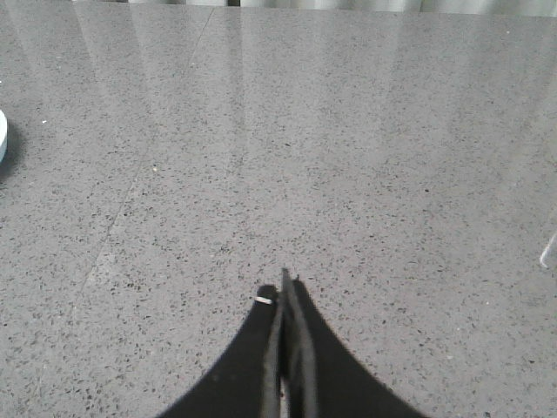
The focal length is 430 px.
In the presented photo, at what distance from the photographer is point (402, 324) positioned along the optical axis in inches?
10.00

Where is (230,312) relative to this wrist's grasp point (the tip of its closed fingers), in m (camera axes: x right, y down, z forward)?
(-0.030, 0.036, 0.142)

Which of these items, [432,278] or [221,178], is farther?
[221,178]

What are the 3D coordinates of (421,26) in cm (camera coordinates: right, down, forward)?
(20.6, -24.3, 61.1)

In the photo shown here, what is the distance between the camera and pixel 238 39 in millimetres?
570

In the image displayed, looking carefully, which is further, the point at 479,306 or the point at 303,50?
the point at 303,50

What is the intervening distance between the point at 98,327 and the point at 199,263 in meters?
0.070

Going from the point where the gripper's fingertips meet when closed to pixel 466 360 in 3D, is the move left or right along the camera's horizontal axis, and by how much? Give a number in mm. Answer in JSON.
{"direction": "right", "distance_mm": 102}

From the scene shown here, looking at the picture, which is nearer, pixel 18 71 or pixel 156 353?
pixel 156 353

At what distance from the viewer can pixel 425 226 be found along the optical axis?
1.032 ft

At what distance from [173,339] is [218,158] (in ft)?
0.564

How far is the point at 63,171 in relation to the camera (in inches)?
14.03

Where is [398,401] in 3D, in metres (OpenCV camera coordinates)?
(0.018, 0.030, 0.064)

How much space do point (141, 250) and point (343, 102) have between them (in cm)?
26.3

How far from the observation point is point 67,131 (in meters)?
0.401

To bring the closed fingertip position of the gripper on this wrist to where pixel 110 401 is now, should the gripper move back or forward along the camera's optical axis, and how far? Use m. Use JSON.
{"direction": "forward", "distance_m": 0.102}

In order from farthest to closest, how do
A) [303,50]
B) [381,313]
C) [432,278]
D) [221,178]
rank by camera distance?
1. [303,50]
2. [221,178]
3. [432,278]
4. [381,313]

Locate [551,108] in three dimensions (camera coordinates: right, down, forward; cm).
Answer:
(28.4, -9.3, 44.5)

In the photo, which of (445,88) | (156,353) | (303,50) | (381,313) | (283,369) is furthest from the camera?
(303,50)

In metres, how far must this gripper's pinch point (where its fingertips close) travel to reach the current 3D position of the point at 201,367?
0.137

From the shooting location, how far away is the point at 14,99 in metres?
0.442

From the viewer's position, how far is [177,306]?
260 millimetres

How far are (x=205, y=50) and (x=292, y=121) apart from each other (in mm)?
196

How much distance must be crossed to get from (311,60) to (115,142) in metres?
0.260

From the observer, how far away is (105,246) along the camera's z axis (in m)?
0.296

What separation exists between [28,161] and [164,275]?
0.182 meters

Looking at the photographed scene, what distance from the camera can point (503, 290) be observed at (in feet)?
0.896
